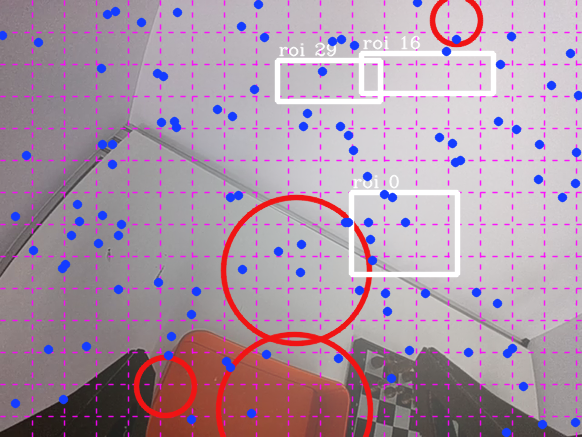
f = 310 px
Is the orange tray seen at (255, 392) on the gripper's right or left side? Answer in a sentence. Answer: To center on the orange tray seen at (255, 392), the arm must translate left.
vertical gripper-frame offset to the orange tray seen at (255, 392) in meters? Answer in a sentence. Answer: For the arm to point straight at the orange tray seen at (255, 392), its up/down shift in the gripper's own frame is 0.214m down.
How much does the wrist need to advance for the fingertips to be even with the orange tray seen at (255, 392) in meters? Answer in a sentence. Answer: Measured along the approach axis, the fingertips are short of the orange tray seen at (255, 392) by 0.123m.
